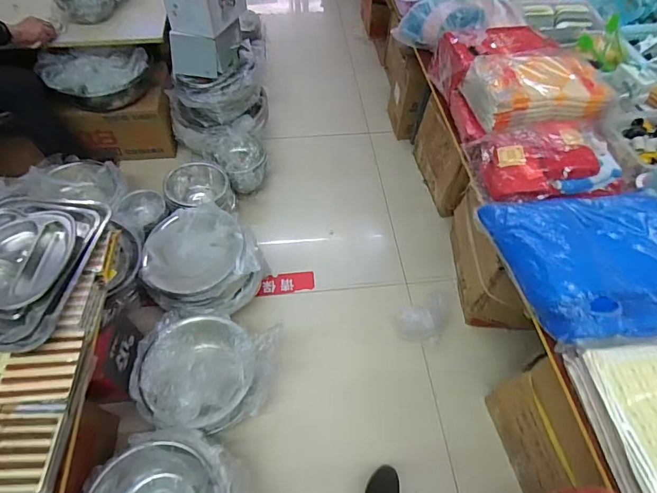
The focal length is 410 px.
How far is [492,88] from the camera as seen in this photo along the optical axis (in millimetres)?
1037

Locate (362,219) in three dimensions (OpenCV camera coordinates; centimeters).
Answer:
(15.3, -12.0, 183.6)

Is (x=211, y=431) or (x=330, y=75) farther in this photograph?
(x=330, y=75)

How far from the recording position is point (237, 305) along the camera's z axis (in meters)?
1.272

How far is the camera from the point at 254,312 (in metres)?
1.363

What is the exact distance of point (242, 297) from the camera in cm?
128.5

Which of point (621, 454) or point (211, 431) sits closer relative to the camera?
point (621, 454)

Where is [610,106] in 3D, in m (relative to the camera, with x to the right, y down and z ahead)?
(0.744, -0.371, 1.081)

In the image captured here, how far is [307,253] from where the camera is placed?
157.9 cm

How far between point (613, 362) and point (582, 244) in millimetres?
251

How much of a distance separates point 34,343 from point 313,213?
1.205 metres

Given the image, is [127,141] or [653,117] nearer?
[653,117]

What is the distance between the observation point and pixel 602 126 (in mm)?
1104

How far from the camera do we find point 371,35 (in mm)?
2385

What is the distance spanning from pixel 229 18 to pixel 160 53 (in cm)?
33.5

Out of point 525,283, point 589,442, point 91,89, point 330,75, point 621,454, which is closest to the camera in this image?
point 621,454

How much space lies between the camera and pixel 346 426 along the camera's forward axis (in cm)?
166.1

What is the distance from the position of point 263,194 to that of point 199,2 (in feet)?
2.340

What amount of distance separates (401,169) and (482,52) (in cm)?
76.4

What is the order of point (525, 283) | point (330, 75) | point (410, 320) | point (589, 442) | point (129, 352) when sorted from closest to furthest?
1. point (589, 442)
2. point (525, 283)
3. point (129, 352)
4. point (410, 320)
5. point (330, 75)

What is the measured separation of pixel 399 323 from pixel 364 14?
6.642 feet

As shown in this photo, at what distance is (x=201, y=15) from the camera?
137.7 cm

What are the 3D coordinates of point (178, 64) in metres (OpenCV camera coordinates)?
(-0.539, -0.653, 1.470)
